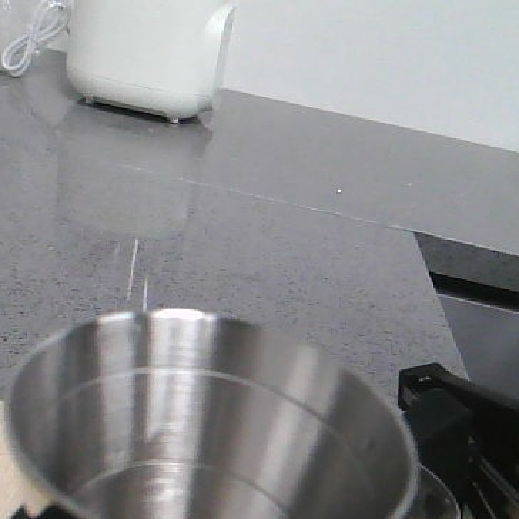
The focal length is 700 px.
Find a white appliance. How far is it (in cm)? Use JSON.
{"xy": [146, 56], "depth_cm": 87.6}
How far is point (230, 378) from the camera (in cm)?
13.2
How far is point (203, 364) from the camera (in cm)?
13.1
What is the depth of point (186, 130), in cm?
92.2
